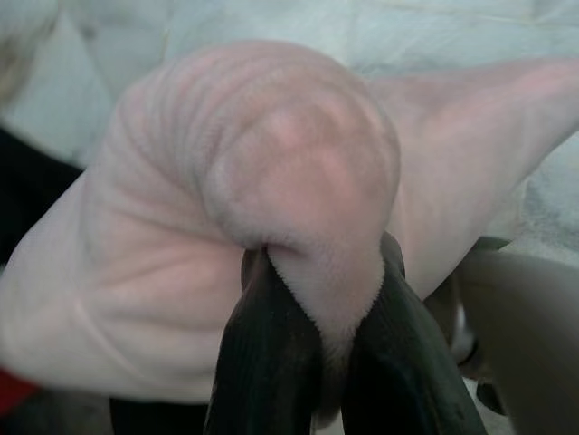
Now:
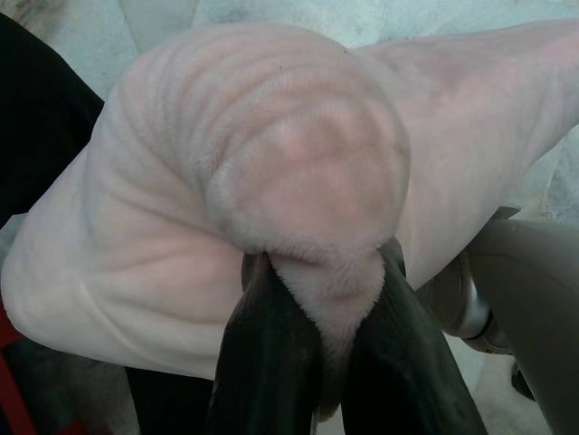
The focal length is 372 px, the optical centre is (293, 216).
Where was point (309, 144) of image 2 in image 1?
moved
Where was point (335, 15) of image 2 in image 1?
[302, 48]
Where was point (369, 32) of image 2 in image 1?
[336, 61]
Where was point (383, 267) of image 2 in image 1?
on the gripper
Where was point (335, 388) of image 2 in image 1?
on the gripper
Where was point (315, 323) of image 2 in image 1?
on the gripper
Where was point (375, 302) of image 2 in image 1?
on the gripper
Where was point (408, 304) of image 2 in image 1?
on the gripper
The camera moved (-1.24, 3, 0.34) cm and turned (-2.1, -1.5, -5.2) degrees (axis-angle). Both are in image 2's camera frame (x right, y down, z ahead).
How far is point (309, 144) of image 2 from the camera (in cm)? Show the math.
In image 1: it moved, so can't triangulate
Depth ≈ 6.1 cm
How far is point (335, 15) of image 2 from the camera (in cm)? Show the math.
In image 1: (302, 48)
Lens distortion: small
With the camera's turn undone = (302, 48) rotated by (2.1, 1.5, 5.2) degrees = (328, 33)
Shift in y = 33 - 15 = 18 px
Pixels from centre = 33 - 216 = -183 px
Depth = (focal length × move down - pixels from centre × move ahead) / shift = (372 × 3 - (-183) × 0.34) / 18 = (1116 - (-62.22)) / 18 = 1178.22 / 18 = 65.5 cm
